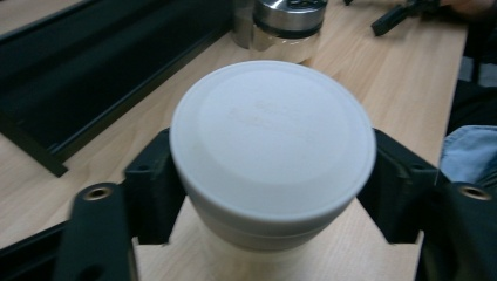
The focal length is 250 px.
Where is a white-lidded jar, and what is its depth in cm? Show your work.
Pixel: (273, 145)
Edges: (187, 192), (360, 106)
Span in the image = √((360 - 187)² + (192 - 106)²) = 193 px
Actual span ≈ 6.5 cm
Depth = focal length · actual span / span in the image = 250 · 6.5 / 193 = 8.4 cm
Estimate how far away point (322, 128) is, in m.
0.084
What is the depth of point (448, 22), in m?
0.397
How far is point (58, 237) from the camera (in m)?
0.067
